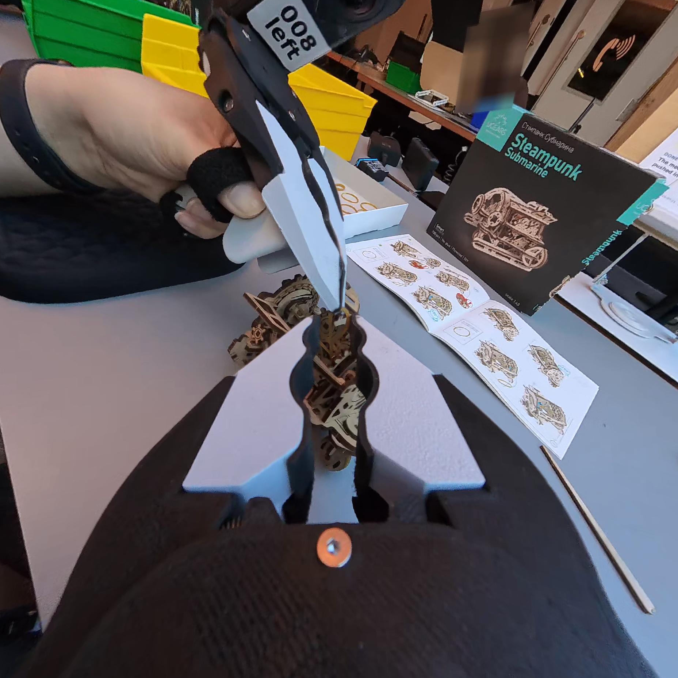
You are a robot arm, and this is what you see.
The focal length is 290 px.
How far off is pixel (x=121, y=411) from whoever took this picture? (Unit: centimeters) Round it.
17 centimeters
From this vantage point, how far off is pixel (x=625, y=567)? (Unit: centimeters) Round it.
19 centimeters
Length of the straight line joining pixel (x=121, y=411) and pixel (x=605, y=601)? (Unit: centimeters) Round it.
21 centimeters
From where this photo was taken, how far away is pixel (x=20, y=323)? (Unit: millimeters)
183 millimeters
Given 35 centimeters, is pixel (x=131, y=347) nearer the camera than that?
Yes
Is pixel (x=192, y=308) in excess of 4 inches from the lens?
Yes
